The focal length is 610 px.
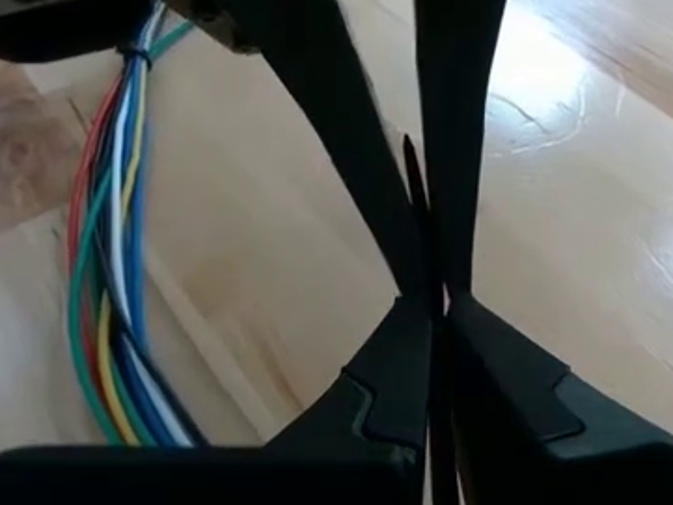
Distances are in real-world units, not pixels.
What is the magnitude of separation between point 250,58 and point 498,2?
156mm

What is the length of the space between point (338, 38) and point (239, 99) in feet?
0.42

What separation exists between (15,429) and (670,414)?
0.527ft

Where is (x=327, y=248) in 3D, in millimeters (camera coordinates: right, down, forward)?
(-2, -1, 181)

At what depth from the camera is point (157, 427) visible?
14.6 centimetres

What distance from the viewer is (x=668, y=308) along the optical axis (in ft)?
0.55

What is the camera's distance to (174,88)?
0.22 m

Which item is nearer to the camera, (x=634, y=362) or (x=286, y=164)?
(x=634, y=362)

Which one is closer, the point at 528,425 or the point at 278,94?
the point at 528,425

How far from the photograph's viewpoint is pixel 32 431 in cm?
14.9

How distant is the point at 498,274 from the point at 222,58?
0.14 m

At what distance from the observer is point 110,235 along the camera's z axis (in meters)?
0.18

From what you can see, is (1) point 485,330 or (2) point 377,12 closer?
(1) point 485,330

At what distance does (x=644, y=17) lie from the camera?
258 mm

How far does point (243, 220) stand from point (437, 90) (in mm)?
100

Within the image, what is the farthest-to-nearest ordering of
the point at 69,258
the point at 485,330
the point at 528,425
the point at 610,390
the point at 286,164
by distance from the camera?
1. the point at 286,164
2. the point at 69,258
3. the point at 610,390
4. the point at 485,330
5. the point at 528,425

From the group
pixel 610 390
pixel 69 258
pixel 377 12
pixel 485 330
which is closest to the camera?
pixel 485 330

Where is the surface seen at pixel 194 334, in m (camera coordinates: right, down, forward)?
(-0.037, 0.021, 0.164)

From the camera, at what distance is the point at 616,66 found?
237 millimetres

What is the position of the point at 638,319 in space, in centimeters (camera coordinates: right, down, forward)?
(8.7, 1.9, 16.7)

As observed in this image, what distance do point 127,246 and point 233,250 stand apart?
30 mm

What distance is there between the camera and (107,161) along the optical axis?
0.20m

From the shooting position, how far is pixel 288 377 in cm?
15.7
